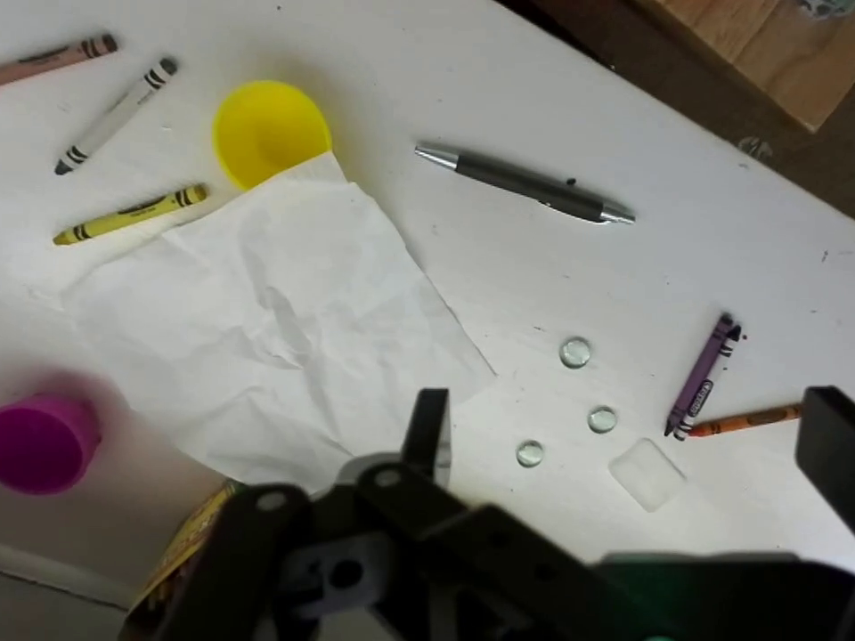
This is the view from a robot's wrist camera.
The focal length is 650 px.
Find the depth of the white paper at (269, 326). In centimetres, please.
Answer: 39 cm or so.
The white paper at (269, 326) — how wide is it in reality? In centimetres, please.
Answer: Best guess: 19 cm.
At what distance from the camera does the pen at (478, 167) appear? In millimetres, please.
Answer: The pen at (478, 167) sits about 376 mm away.
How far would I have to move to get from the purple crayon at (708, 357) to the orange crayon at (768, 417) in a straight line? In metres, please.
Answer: 0.07 m or so.
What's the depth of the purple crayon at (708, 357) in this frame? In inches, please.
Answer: About 17 in from the camera.
